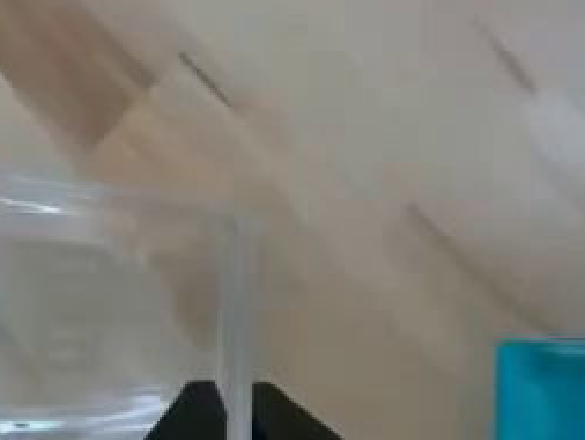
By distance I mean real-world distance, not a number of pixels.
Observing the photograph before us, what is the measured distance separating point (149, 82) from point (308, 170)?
0.05m

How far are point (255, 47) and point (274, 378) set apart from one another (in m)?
0.08

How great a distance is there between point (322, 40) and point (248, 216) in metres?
0.04

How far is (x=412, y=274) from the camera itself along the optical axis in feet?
0.54

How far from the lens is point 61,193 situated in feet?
0.61

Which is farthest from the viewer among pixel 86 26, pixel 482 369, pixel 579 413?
pixel 86 26

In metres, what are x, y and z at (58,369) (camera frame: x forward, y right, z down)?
(0.183, -0.060, 0.038)

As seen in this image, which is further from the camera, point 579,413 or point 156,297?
point 156,297

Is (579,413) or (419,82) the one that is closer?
(579,413)

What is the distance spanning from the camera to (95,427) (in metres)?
0.18

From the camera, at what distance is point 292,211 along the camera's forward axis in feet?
0.57

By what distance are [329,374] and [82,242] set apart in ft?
0.23

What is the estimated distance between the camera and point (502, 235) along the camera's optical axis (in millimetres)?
162

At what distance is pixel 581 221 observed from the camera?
158 mm

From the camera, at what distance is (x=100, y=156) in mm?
185

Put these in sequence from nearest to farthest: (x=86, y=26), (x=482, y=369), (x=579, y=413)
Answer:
(x=579, y=413), (x=482, y=369), (x=86, y=26)

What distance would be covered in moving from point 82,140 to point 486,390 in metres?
0.11

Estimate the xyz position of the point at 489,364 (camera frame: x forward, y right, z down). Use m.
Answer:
(0.161, 0.039, 0.030)

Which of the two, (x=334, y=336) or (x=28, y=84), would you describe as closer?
(x=334, y=336)

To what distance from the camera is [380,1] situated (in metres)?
0.17

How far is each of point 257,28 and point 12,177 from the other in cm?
7.4

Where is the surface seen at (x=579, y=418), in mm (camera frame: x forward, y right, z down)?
(141, 50, 35)

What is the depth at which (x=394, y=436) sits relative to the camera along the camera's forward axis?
0.540 feet
